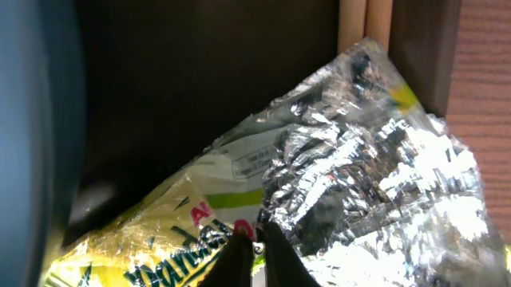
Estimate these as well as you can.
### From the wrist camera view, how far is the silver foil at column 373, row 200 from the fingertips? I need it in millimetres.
43

